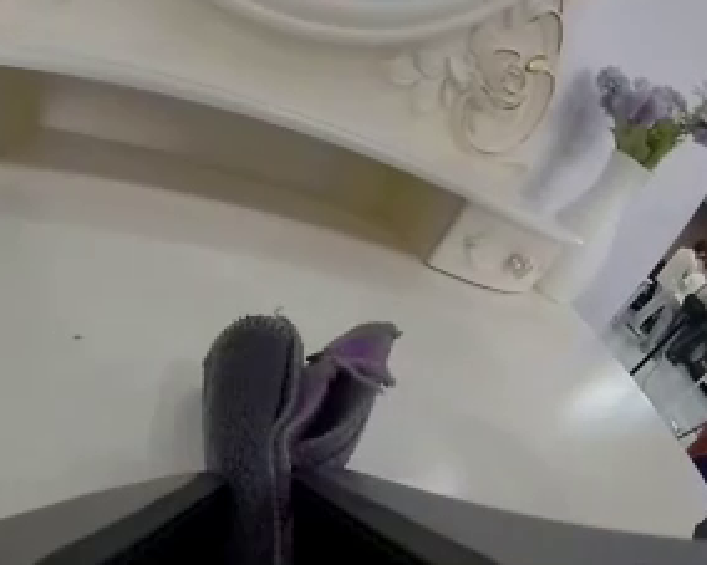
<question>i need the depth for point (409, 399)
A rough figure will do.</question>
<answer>21 cm.</answer>
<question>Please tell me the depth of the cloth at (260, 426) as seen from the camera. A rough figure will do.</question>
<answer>10 cm.</answer>
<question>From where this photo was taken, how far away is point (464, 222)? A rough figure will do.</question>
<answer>35 cm.</answer>
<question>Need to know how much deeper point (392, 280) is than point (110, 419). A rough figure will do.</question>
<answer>20 cm.</answer>
